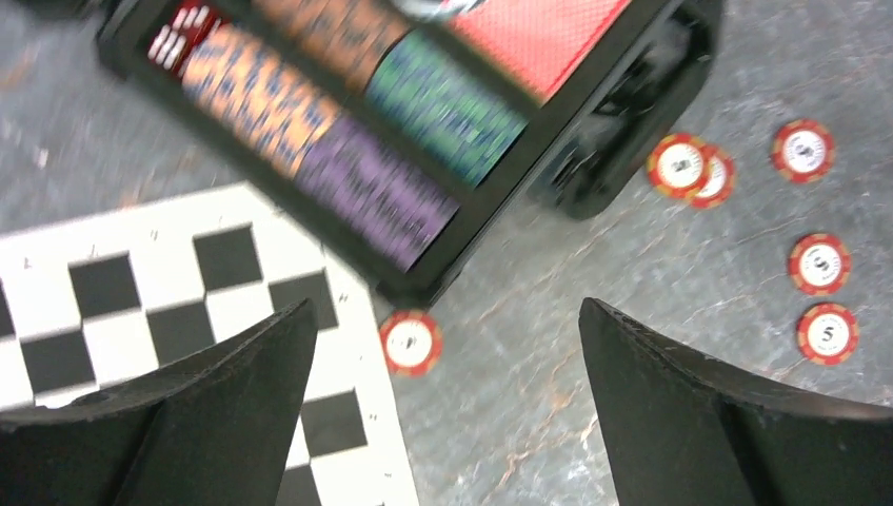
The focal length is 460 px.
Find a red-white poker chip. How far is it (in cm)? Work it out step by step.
Position in the image: (411, 334)
Edge pixels: (382, 343), (441, 343)
Apparent size = 441 - 382 = 59 px
True size ≈ 3.6 cm
Distance from the camera = focal length * true size / apparent size = 460 * 3.6 / 59 = 28.1 cm
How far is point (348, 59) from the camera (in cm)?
20.6
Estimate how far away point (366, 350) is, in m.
0.275
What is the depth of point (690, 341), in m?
0.286
